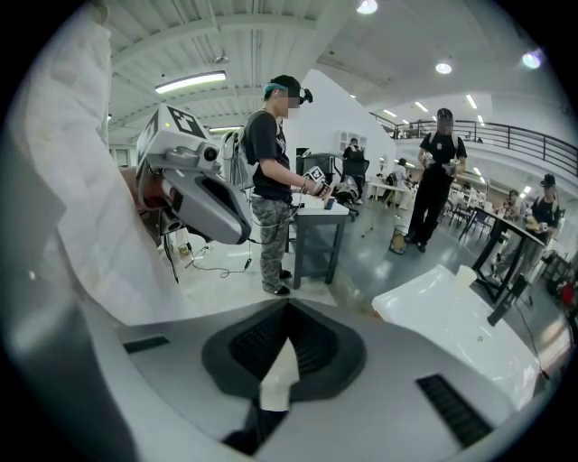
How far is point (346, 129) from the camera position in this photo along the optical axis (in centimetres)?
313.6

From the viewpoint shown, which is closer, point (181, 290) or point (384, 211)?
point (181, 290)

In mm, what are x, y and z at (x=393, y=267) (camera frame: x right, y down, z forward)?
(974, 348, 1083)

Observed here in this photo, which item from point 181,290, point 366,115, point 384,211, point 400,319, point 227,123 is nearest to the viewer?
point 400,319

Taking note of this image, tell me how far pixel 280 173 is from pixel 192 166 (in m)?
0.607

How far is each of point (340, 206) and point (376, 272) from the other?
2.157 ft

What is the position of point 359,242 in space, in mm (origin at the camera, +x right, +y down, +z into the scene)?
(825, 137, 1502)

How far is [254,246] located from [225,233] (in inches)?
71.85

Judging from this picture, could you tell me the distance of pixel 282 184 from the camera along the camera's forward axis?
0.790 m

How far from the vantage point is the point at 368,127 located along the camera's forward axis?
3.280 meters

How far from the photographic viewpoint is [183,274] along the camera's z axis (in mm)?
1311

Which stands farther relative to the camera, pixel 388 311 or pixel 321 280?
pixel 321 280

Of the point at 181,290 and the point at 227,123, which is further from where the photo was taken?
the point at 227,123

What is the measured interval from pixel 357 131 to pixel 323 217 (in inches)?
158.06

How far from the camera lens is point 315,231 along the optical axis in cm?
140.3

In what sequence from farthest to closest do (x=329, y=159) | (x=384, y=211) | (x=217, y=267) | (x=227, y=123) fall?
(x=227, y=123), (x=384, y=211), (x=329, y=159), (x=217, y=267)

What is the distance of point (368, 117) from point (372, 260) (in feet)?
15.047

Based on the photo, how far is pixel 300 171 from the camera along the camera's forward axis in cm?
269.5

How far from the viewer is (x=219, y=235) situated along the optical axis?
110 mm

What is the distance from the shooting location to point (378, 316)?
0.916 feet

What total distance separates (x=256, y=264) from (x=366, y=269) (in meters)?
1.165

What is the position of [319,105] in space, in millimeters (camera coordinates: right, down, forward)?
(754, -3237, 2730)

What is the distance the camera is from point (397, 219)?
224.4cm
